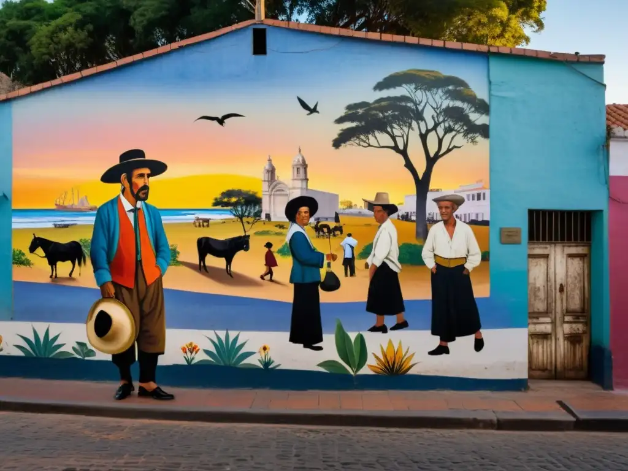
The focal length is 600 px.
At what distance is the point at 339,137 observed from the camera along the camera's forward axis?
8.26m

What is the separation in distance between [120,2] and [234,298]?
14.0 metres

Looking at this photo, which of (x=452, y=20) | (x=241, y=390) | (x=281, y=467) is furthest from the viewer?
(x=452, y=20)

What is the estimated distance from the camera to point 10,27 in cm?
1930

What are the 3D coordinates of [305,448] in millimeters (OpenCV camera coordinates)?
(-91, 2183, 6137)

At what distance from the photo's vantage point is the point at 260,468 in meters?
5.45

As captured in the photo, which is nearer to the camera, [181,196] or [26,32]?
[181,196]

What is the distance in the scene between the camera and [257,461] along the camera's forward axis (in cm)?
564

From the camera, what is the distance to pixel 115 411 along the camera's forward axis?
23.7ft

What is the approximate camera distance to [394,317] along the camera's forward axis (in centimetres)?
816

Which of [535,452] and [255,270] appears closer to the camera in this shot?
[535,452]

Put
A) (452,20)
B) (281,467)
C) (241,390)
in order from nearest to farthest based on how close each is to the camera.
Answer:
(281,467) → (241,390) → (452,20)

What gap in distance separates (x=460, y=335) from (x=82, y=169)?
5762 mm

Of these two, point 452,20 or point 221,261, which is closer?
point 221,261

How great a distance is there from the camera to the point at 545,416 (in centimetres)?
702

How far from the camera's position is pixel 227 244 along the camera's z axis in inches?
328

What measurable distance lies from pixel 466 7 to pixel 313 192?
10.8 meters

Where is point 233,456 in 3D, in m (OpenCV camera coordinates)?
(-0.78, 2.13, 5.78)

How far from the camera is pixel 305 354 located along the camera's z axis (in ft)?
26.6

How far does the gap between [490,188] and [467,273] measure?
1.21 meters

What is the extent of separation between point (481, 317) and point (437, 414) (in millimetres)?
1689

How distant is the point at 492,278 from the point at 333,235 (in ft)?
7.41

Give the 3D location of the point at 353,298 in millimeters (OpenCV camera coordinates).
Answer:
(539, 865, 8164)
